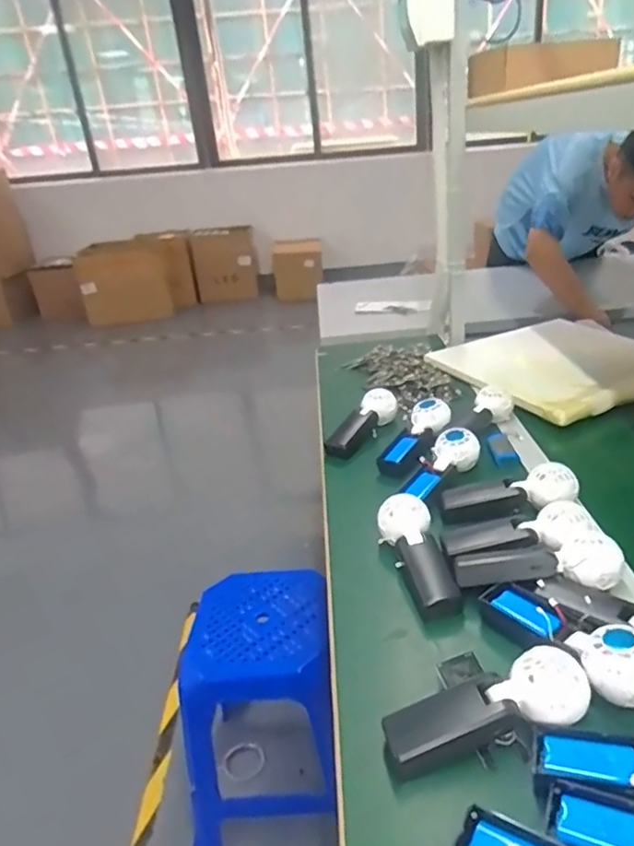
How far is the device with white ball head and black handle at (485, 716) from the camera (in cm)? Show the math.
Edge pixels: (384, 743), (586, 674)
Real size ≈ 17.8 cm
Apparent size = √((586 − 384)² + (743 − 674)²) = 213 px
Focal length ≈ 580 px
Distance from the camera = focal length × real size ÷ apparent size = 580 × 17.8 ÷ 213 = 48.5 cm
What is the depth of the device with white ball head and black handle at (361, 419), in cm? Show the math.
Edge pixels: (390, 390), (332, 458)
Real size ≈ 14.8 cm
Apparent size = √((390 − 332)² + (458 − 390)²) = 89 px
Distance from the camera = focal length × real size ÷ apparent size = 580 × 14.8 ÷ 89 = 96.4 cm
